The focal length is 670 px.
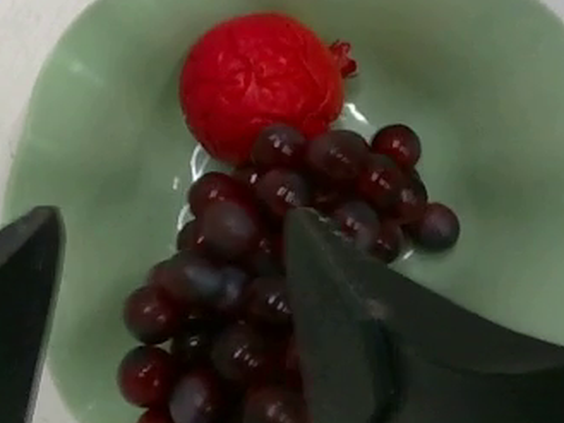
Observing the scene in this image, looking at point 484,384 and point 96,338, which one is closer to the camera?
point 484,384

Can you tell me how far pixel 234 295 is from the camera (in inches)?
8.79

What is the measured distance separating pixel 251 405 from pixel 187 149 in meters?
0.134

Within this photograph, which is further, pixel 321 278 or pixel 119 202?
pixel 119 202

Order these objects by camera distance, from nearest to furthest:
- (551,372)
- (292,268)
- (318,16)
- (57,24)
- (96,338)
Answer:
1. (551,372)
2. (292,268)
3. (96,338)
4. (318,16)
5. (57,24)

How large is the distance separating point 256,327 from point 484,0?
0.146m

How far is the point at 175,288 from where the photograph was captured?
225 mm

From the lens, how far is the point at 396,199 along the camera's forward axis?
0.821 feet

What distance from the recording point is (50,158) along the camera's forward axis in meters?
0.263

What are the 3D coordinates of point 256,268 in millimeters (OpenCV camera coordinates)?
(-9, 19, 229)

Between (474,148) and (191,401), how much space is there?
15.6cm

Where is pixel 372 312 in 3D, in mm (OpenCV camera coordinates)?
(11, 13, 91)

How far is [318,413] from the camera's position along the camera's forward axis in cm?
12.5

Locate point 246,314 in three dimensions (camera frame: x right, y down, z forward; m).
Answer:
(-0.012, 0.033, 0.224)

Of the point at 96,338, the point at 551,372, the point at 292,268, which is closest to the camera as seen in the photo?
the point at 551,372

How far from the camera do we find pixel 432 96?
0.292 m

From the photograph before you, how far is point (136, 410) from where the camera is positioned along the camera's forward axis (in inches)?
9.94

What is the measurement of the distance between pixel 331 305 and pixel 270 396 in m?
0.105

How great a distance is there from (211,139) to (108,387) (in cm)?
10.3

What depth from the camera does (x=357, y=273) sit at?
0.348 ft

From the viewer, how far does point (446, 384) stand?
0.210ft

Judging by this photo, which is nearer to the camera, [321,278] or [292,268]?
[321,278]

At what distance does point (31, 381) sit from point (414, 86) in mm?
216
